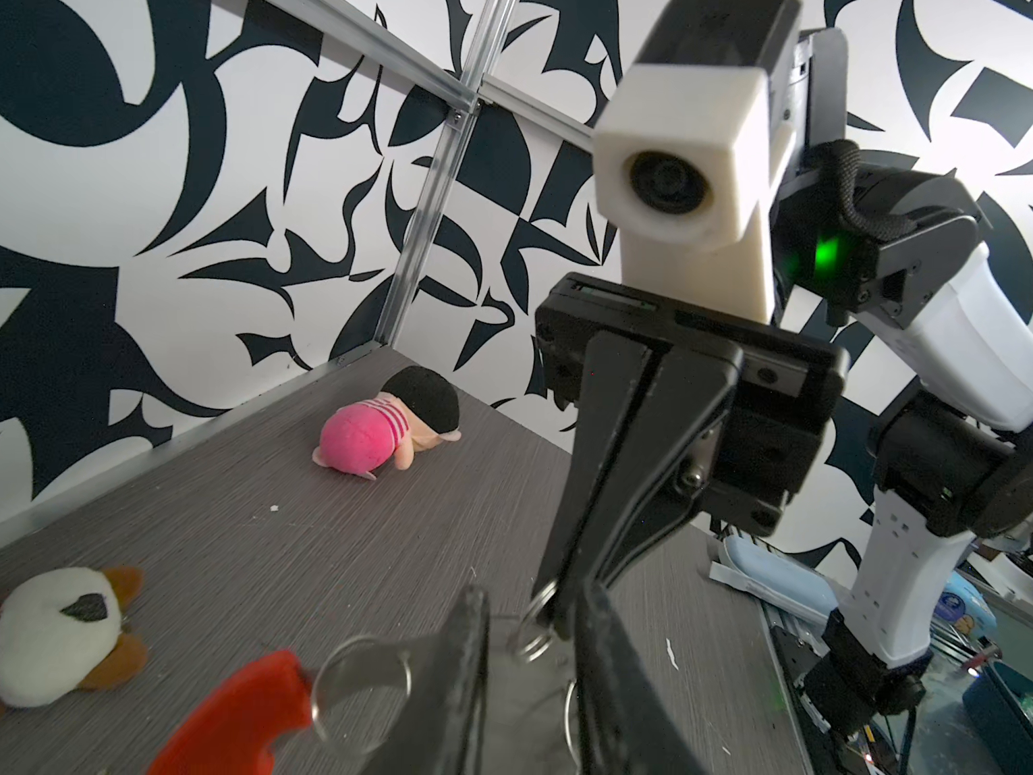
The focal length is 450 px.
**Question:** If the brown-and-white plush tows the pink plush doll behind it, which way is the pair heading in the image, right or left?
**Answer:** Left.

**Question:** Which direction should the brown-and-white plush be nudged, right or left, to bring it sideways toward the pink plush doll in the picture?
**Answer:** Right.

